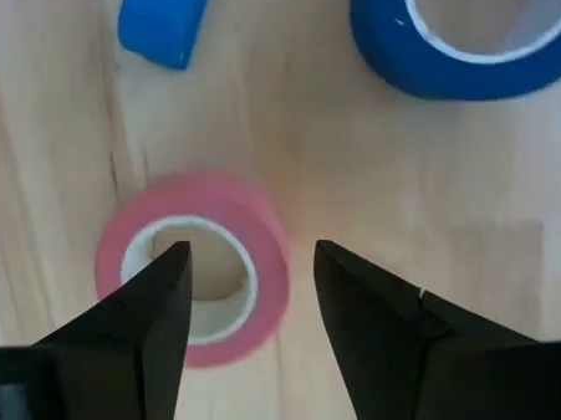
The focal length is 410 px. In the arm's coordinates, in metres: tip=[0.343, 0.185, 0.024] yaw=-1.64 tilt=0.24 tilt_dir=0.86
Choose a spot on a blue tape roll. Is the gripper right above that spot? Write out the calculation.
Blue tape roll: pixel (164, 3)
Where the gripper would land: (270, 242)
Gap right in the image ~ -0.031 m
Gap up in the image ~ 0.070 m
Image right, in the arm's axes = (cos(yaw), sin(yaw)) = (cos(-1.64), sin(-1.64)) = (-0.069, -0.998)
Image up, in the arm's axes = (-sin(yaw), cos(yaw)) = (0.998, -0.069)
Move = gap right * image right + gap up * image up = -0.031 * (-0.069, -0.998) + 0.070 * (0.998, -0.069) = (0.072, 0.026) m
Target = tip + move = (0.343, 0.185) + (0.072, 0.026) = (0.415, 0.211) m
Distance to move = sqrt(0.072**2 + 0.026**2) = 0.077 m
Lined up (within 0.02 m)? 0.077 >= 0.02, so no
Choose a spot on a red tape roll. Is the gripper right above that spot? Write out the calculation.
Red tape roll: pixel (205, 200)
Where the gripper would land: (270, 242)
Gap right in the image ~ -0.021 m
Gap up in the image ~ 0.013 m
Image right, in the arm's axes = (cos(yaw), sin(yaw)) = (cos(-1.64), sin(-1.64)) = (-0.069, -0.998)
Image up, in the arm's axes = (-sin(yaw), cos(yaw)) = (0.998, -0.069)
Move = gap right * image right + gap up * image up = -0.021 * (-0.069, -0.998) + 0.013 * (0.998, -0.069) = (0.014, 0.020) m
Target = tip + move = (0.343, 0.185) + (0.014, 0.020) = (0.357, 0.205) m
Distance to move = sqrt(0.014**2 + 0.020**2) = 0.024 m
Lined up (within 0.02 m)? 0.024 >= 0.02, so no
